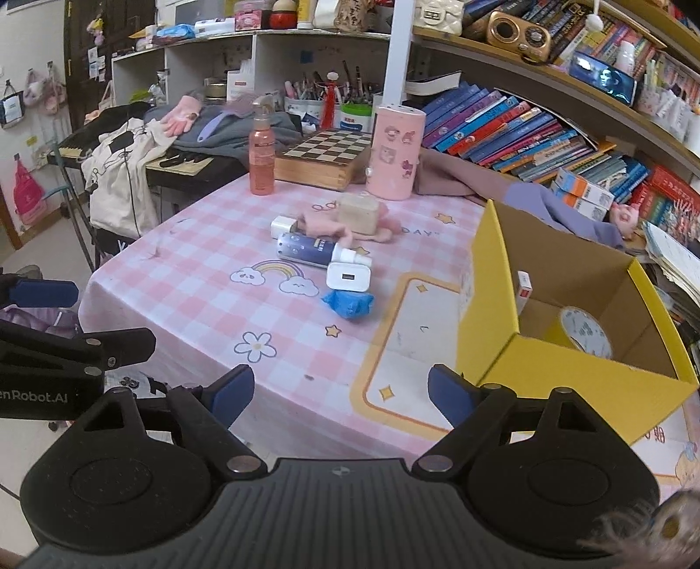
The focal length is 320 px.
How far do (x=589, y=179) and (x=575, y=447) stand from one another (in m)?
0.81

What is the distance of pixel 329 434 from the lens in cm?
26.5

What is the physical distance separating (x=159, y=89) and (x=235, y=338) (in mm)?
1146

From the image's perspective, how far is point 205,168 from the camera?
22.97 inches

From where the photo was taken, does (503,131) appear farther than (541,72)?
Yes

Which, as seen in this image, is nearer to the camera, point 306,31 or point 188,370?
point 188,370

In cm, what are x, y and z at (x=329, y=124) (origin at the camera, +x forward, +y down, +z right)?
(71.0, -39.8, -2.0)

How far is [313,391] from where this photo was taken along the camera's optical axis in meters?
0.27

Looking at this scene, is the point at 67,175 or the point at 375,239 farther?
the point at 67,175

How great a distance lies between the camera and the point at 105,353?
117 millimetres

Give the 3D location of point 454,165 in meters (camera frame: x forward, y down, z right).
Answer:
(0.610, -0.260, 0.241)

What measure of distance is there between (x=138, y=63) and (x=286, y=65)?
76.7 cm

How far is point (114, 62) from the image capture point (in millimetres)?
864

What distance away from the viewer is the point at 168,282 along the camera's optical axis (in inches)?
13.98

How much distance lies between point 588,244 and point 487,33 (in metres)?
0.48

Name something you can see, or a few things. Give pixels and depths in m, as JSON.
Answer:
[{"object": "yellow cardboard box", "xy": [490, 315], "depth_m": 0.242}, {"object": "tape roll", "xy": [586, 335], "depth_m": 0.324}, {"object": "small red-and-white box", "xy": [524, 289], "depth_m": 0.322}]

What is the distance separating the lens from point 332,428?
259 millimetres

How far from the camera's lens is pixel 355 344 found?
0.32m
